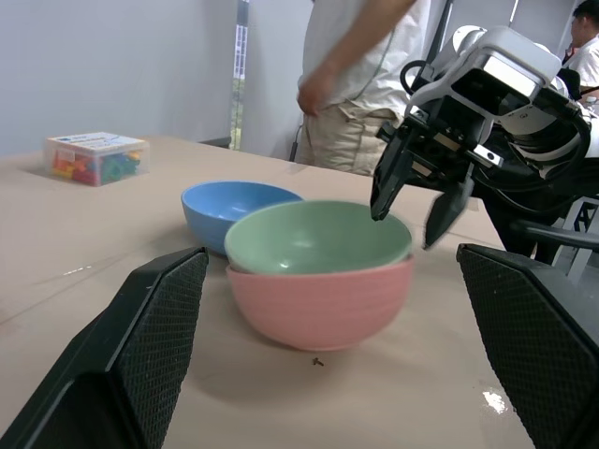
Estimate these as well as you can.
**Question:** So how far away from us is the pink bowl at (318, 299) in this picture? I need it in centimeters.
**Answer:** roughly 21.1 cm

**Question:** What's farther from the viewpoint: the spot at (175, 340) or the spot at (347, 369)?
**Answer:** the spot at (347, 369)

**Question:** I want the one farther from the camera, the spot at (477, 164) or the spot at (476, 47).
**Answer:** the spot at (477, 164)

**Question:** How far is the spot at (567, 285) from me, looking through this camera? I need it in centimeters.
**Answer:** roughly 6.9 cm

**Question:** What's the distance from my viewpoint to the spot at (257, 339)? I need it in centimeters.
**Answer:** roughly 27.0 cm

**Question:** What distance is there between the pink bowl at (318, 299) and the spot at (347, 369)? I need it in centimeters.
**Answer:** roughly 7.2 cm

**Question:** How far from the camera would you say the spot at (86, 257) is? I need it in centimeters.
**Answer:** roughly 36.1 cm

